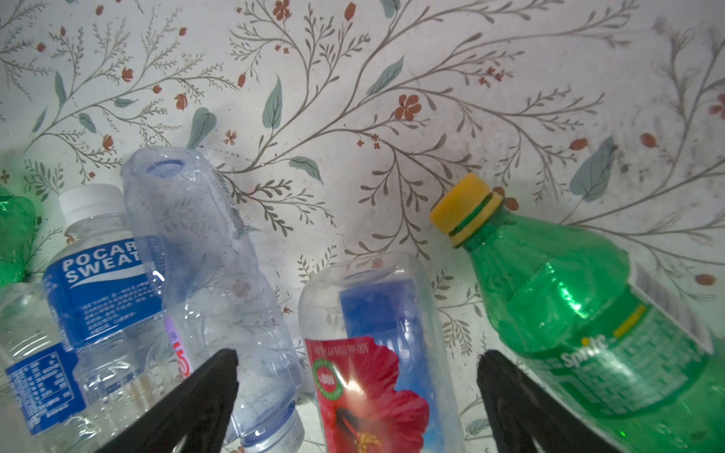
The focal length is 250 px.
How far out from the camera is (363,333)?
0.339ft

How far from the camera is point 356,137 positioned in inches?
6.49

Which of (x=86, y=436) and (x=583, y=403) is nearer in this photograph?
(x=583, y=403)

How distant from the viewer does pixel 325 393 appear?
0.11 meters

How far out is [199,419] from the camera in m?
0.07

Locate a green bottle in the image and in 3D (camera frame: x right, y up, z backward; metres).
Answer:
[580, 313], at (0.082, -0.032, -0.094)

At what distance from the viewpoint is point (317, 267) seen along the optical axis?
0.17m

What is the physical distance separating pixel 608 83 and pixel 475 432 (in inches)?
8.06

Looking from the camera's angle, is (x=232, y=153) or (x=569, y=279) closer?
(x=569, y=279)

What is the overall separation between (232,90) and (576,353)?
23.6cm

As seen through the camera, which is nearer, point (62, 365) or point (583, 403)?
point (583, 403)

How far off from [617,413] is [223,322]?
17.8 centimetres

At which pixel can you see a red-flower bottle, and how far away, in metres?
(369, 373), 0.103 metres

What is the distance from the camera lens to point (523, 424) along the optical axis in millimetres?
74

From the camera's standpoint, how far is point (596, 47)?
5.34 inches

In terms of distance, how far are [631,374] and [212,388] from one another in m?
0.14

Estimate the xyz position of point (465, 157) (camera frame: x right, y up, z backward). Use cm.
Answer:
(6.4, 3.6, -15.1)

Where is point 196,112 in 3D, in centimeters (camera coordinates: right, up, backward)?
(-12.2, 7.7, -19.0)

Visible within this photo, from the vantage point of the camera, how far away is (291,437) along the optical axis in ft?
0.51
